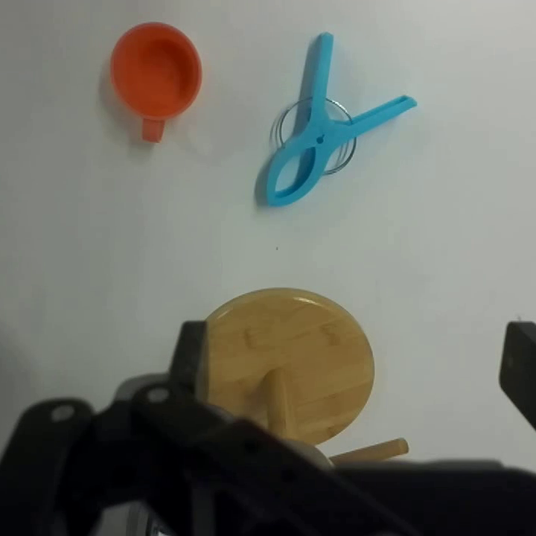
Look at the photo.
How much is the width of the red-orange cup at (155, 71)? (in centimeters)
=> around 6.0 centimetres
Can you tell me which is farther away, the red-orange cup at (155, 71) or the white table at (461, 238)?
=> the white table
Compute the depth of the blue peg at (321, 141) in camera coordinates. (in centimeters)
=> around 38.8 centimetres
